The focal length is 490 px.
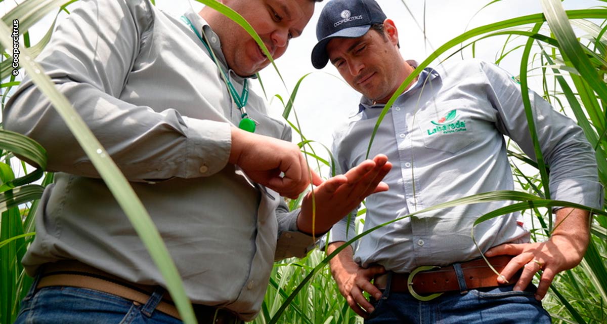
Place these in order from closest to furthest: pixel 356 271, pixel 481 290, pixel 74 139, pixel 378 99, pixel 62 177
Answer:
pixel 74 139 < pixel 62 177 < pixel 481 290 < pixel 356 271 < pixel 378 99

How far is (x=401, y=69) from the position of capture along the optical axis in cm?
159

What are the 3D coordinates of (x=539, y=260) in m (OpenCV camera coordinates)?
(0.50, 0.21, 1.04)

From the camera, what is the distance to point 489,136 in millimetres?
1292

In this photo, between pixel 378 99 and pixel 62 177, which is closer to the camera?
pixel 62 177

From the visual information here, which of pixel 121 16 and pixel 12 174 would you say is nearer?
pixel 12 174

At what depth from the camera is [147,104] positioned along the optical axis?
777 millimetres

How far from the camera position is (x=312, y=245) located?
3.21ft

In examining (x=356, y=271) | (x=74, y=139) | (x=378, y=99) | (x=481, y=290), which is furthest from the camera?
(x=378, y=99)

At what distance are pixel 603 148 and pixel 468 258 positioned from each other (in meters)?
0.37

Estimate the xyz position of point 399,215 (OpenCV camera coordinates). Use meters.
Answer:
(0.25, 0.14, 1.28)

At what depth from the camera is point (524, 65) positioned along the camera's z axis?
67cm

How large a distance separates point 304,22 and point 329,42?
540 millimetres

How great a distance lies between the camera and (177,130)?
65 cm

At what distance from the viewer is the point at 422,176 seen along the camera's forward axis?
4.18 ft

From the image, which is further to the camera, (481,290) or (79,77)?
(481,290)

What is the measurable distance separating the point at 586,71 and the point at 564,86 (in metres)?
0.45

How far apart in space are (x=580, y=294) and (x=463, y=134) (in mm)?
586

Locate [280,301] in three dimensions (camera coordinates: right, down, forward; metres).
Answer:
(-0.06, 0.39, 1.38)

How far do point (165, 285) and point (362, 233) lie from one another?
1.03 ft

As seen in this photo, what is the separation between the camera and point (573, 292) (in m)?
1.75

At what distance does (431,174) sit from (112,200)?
0.83m

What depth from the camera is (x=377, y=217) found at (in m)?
1.34
